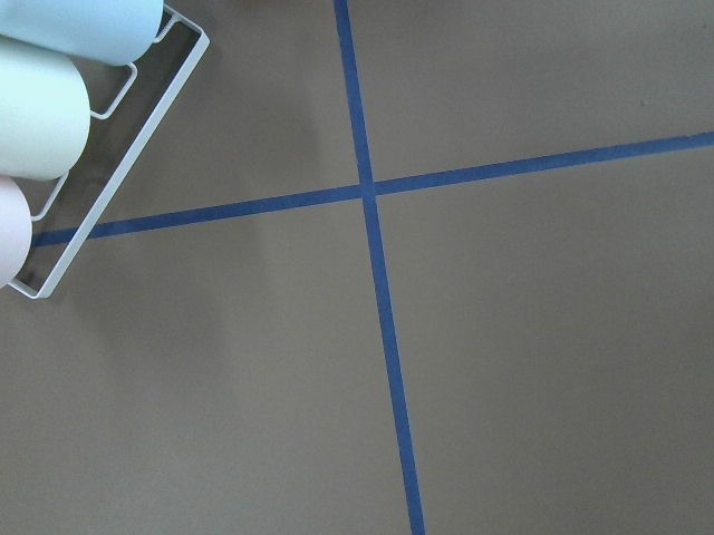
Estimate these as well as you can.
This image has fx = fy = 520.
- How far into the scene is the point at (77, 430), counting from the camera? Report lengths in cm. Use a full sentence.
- The distance from the camera to the point at (77, 430) is 38.2 cm.
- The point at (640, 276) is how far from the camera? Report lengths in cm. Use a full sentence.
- From the lens, the point at (640, 276) is about 37.3 cm away.
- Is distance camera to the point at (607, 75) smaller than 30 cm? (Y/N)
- N
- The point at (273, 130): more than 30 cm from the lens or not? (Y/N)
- Y
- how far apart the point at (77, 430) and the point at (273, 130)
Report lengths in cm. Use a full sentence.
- The straight-line distance between the point at (77, 430) and the point at (273, 130) is 26.4 cm.
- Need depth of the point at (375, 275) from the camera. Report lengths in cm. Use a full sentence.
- From the look of it, the point at (375, 275) is 37.7 cm from the camera.
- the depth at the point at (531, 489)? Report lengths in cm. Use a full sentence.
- The depth of the point at (531, 489) is 37.4 cm.
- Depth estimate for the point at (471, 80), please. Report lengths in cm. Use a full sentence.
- The depth at the point at (471, 80) is 37.6 cm.
